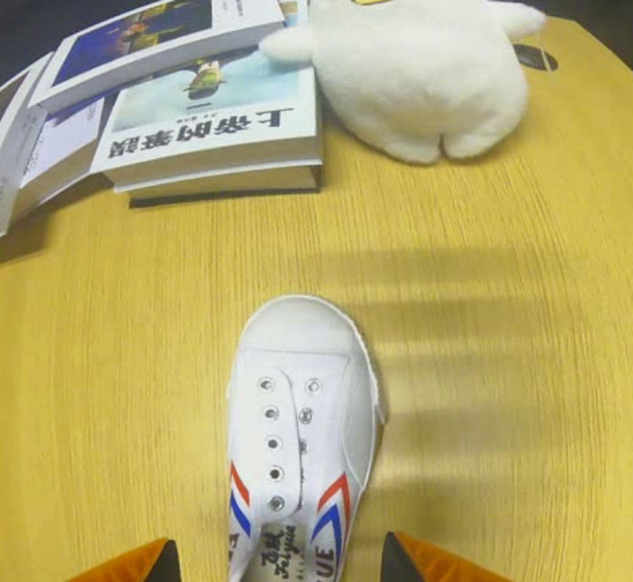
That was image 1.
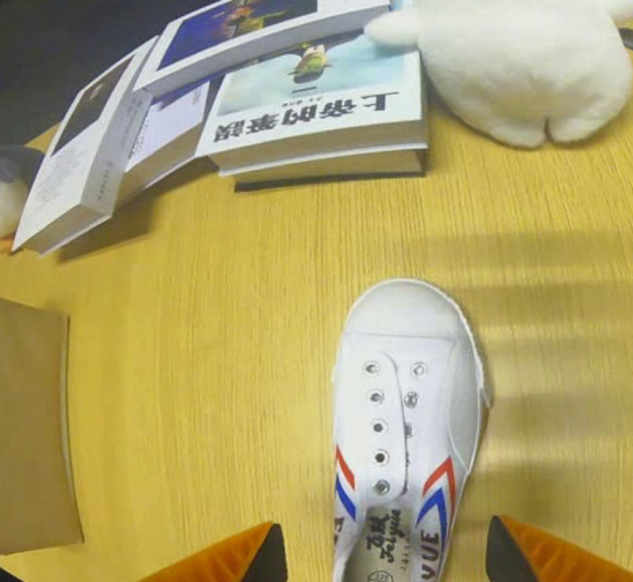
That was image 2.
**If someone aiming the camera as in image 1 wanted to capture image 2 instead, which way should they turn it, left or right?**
left

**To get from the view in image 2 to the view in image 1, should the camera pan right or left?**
right

